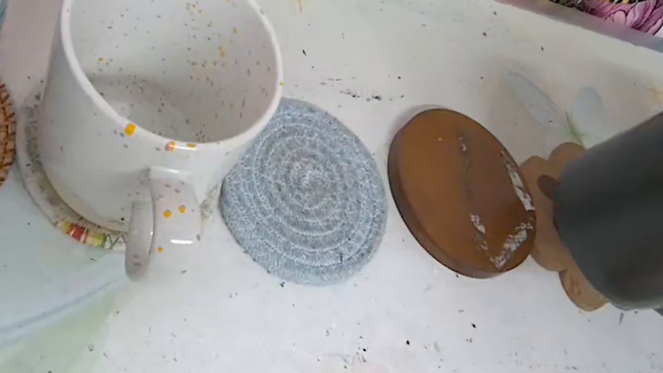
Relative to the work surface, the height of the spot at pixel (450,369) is 0.0 inches.
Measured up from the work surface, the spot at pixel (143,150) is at 3.7 inches.
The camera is 11.0 inches above the work surface.
